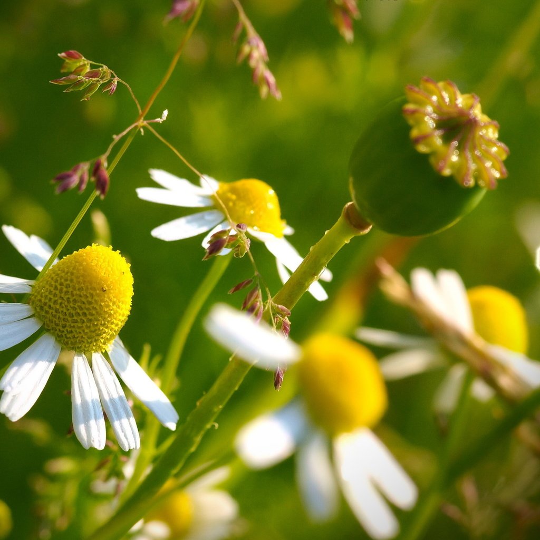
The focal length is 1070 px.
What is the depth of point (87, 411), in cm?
8.4
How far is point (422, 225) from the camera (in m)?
0.078
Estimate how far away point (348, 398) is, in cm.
11.4
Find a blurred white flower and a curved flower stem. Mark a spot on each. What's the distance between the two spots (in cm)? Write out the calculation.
Blurred white flower: pixel (240, 211), depth ≈ 10.6 cm
Curved flower stem: pixel (175, 362), depth ≈ 9.5 cm
Gap in the image plane ≈ 1.5 cm
Depth gap = 10.6 - 9.5 = 1.1 cm
Total distance = sqrt(gap in the image plane^2 + depth gap^2) = sqrt(1.5^2 + 1.1^2) = 1.9 cm
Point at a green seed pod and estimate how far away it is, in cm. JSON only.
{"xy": [417, 174], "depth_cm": 7.7}
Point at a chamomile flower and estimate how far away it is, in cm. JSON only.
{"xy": [65, 325], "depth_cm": 8.8}
